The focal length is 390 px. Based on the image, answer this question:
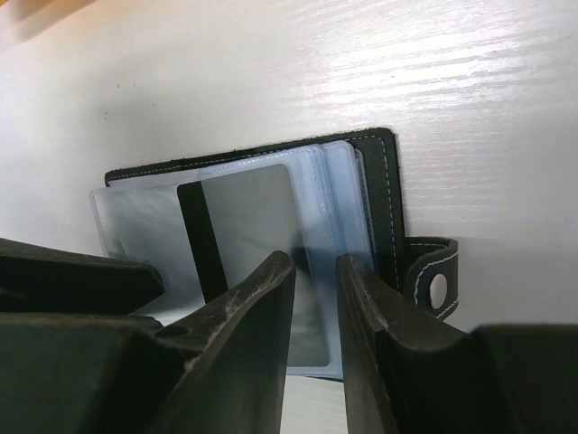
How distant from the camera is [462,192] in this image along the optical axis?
0.128 m

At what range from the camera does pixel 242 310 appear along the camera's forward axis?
8.9 centimetres

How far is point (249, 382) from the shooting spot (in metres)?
0.076

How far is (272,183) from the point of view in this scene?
154 mm

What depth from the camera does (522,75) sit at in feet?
0.369

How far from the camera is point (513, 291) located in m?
0.126

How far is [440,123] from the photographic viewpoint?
12.8cm

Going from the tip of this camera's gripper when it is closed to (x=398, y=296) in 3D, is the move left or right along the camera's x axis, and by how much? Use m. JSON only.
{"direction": "right", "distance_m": 0.018}

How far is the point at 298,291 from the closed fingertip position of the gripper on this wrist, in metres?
0.017

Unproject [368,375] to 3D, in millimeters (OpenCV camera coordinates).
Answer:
(16, 32, 77)

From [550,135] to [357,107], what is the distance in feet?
0.210

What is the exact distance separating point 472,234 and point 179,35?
0.491ft

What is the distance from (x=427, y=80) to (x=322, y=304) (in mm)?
91

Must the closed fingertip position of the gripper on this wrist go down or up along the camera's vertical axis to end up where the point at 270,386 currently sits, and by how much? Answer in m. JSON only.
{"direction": "down", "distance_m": 0.027}

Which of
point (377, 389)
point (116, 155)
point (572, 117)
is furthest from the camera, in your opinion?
point (116, 155)

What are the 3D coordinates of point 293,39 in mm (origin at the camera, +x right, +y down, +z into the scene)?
(2, -68, 149)

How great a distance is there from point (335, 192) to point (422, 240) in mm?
36

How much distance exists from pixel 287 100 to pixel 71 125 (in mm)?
142

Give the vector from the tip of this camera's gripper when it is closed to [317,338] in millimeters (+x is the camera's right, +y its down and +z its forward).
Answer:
(2, 32, 10)

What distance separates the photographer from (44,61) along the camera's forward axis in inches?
9.05

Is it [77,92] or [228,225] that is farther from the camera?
[77,92]

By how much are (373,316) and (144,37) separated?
0.172 m

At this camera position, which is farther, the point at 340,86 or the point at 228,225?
the point at 228,225

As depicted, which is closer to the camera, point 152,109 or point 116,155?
point 152,109

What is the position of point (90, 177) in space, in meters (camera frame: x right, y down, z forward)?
(-0.112, -0.022, 0.230)

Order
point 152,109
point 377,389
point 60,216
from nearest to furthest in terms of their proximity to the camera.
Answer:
point 377,389, point 152,109, point 60,216

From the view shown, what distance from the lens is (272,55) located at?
15.5 cm
